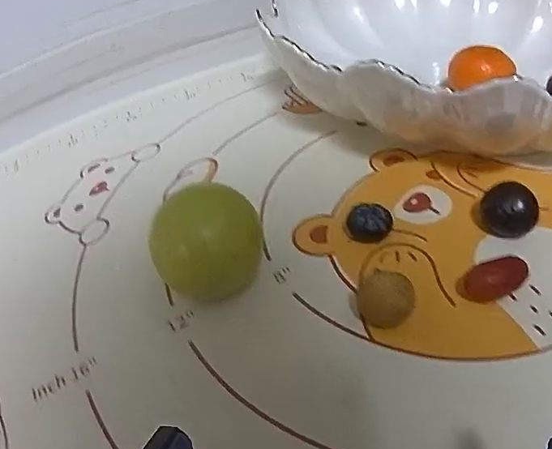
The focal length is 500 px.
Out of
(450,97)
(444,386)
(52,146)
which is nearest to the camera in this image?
(444,386)

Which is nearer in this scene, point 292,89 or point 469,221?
point 469,221

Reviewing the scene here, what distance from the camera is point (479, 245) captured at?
22.2cm

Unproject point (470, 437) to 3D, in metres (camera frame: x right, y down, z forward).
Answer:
(0.066, 0.073, 0.152)

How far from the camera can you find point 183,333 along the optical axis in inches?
8.12

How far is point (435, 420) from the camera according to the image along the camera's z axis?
0.159 metres

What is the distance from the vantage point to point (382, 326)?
18.9 cm

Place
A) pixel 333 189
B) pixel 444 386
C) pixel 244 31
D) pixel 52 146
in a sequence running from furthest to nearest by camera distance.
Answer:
pixel 244 31 > pixel 52 146 > pixel 333 189 > pixel 444 386

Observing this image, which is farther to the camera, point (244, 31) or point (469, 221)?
point (244, 31)

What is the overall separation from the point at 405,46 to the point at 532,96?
0.711ft

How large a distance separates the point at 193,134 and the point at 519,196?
8.48 inches

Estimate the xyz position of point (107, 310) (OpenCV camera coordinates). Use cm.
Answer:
(-8.0, 3.8, 22.3)

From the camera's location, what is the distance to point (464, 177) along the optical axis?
0.869 ft

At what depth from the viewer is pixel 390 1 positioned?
0.402m

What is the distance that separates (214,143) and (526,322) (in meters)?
0.221

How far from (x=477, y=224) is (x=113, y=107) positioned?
30.4 centimetres

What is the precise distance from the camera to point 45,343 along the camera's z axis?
0.701 feet

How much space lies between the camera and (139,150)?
0.333 metres

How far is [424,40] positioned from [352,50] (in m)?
0.069

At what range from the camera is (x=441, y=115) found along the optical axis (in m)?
0.229

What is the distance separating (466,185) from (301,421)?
6.37 inches

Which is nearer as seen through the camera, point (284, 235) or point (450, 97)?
point (450, 97)

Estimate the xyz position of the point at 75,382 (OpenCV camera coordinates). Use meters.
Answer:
(-0.088, 0.063, 0.194)
